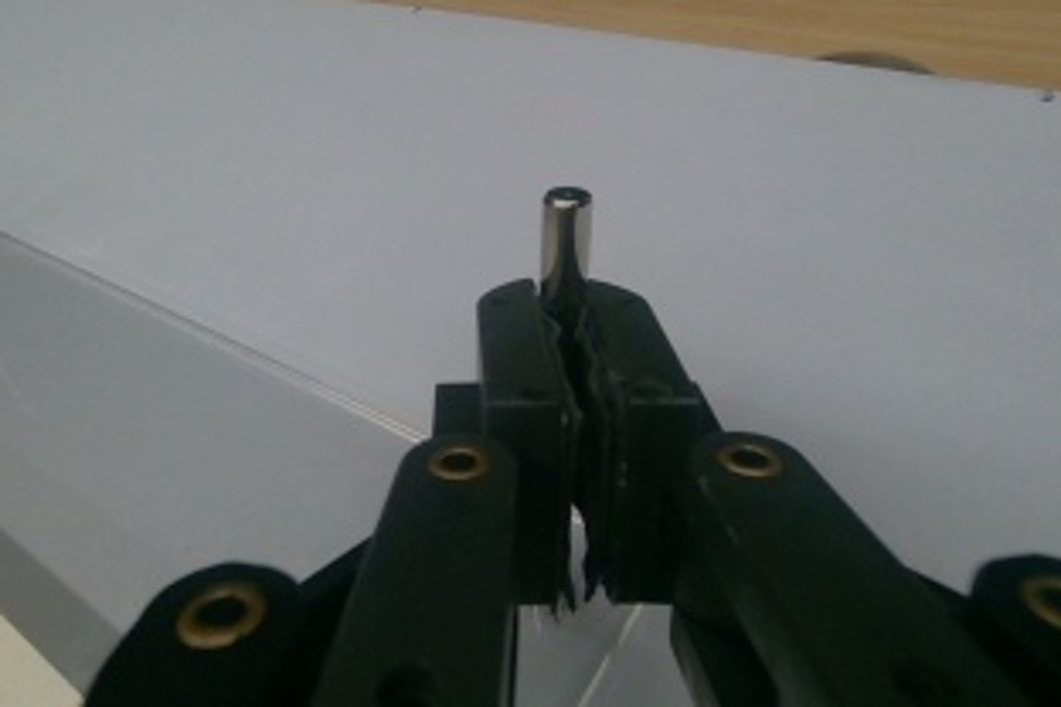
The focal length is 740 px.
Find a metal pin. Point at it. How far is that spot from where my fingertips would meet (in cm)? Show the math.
Where the fingertips would meet: at (550, 342), depth ≈ 11.2 cm
Metal pin: at (566, 202), depth ≈ 9.4 cm
Forward = object depth - fingertip depth = 9.4 - 11.2 = -1.8 cm
Right of the fingertips ≈ 0.1 cm
Down from the fingertips ≈ -1.9 cm
Straight-line distance = sqrt(forward^2 + right^2 + down^2) = sqrt((-1.8)^2 + 0.1^2 + (-1.9)^2) = 2.6 cm
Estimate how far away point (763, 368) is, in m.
0.143
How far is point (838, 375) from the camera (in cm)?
13.9
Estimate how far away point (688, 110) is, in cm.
20.4
